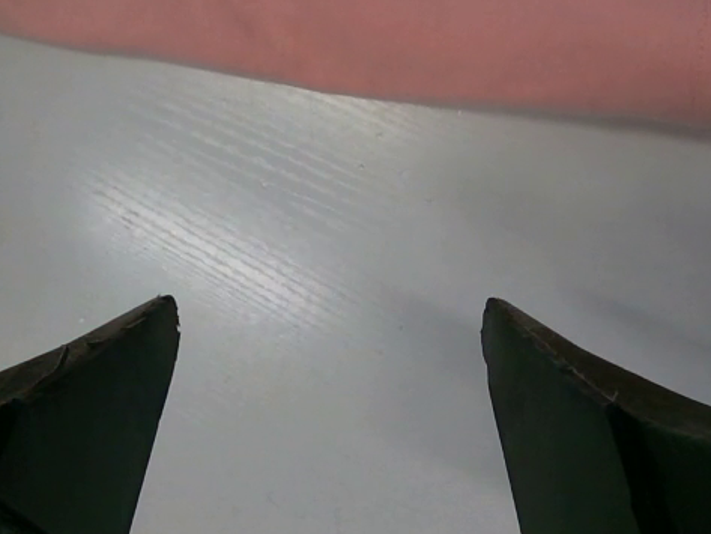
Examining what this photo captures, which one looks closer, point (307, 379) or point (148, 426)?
point (148, 426)

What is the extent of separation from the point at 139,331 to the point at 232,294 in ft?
0.520

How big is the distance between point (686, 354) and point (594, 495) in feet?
0.599

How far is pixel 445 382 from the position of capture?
262 millimetres

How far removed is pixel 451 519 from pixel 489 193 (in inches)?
5.82

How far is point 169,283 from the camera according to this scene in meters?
0.288

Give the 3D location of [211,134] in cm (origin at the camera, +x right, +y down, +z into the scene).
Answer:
(-6.7, -6.1, 27.0)

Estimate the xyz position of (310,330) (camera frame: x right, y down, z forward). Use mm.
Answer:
(-21, 29, 274)

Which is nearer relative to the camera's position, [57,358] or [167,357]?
[57,358]

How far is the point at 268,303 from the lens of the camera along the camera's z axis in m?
0.277

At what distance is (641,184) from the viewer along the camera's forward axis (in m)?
0.230

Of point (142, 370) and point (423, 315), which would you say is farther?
point (423, 315)

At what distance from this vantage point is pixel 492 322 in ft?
0.459

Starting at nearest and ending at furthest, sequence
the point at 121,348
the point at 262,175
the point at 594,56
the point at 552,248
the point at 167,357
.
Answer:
the point at 121,348 < the point at 167,357 < the point at 594,56 < the point at 552,248 < the point at 262,175

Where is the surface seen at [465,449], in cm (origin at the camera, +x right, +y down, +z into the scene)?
(4.8, 8.0, 26.5)

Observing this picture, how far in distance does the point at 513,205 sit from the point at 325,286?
3.52 inches

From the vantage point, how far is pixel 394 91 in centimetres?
24.1

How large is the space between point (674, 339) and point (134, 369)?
20.7 centimetres

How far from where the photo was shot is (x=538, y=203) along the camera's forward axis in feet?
0.788

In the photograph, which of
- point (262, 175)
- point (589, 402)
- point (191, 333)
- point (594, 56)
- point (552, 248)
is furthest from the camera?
point (191, 333)

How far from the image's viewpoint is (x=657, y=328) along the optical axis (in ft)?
0.778

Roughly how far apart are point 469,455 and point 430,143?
0.137 m

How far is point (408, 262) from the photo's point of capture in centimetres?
25.7
